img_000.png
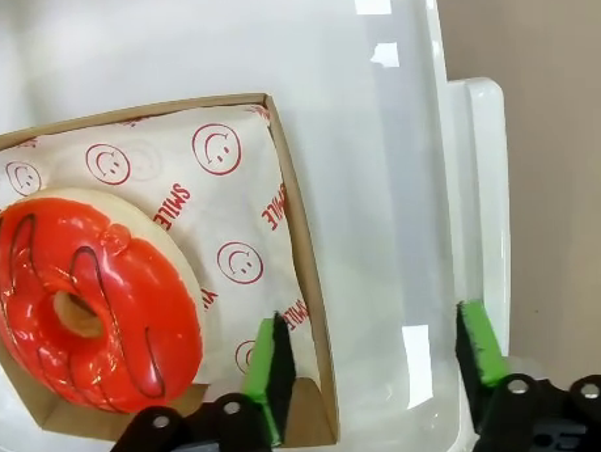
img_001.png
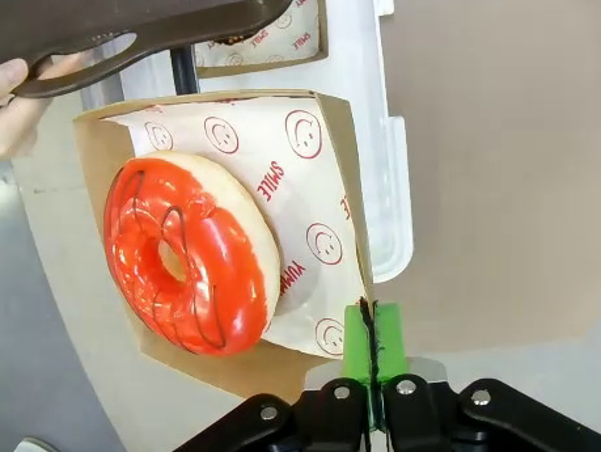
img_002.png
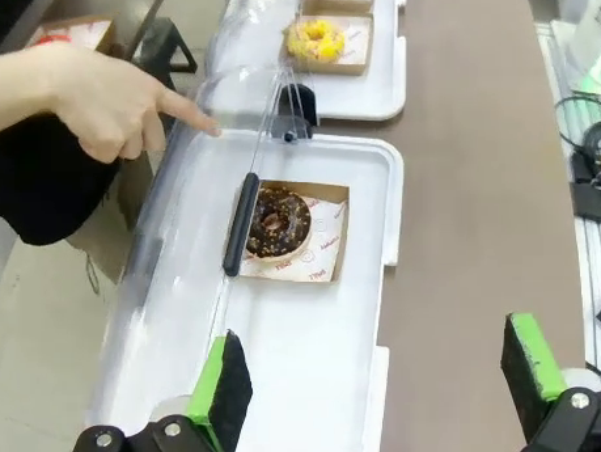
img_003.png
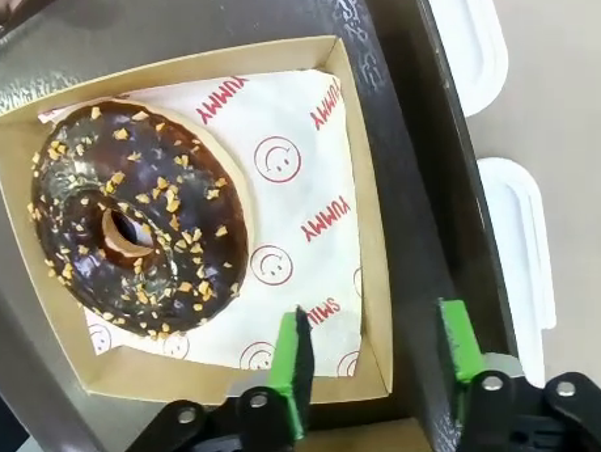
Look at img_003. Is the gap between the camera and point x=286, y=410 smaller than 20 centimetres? yes
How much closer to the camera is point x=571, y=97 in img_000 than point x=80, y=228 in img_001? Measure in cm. 152.2 centimetres
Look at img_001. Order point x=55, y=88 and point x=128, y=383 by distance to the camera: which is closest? point x=55, y=88
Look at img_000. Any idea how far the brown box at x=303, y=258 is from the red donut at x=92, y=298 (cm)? 7.4 centimetres
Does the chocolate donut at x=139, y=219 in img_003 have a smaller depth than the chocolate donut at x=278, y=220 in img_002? yes
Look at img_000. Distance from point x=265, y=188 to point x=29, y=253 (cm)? 8.7 centimetres
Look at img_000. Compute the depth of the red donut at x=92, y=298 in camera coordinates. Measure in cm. 14.8 centimetres
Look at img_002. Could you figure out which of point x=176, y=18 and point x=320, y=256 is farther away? point x=176, y=18
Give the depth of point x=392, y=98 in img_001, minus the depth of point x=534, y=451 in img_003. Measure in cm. 36.6 centimetres
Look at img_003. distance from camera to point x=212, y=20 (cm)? 17.3 centimetres
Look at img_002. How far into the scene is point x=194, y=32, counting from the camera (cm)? 200.1 centimetres
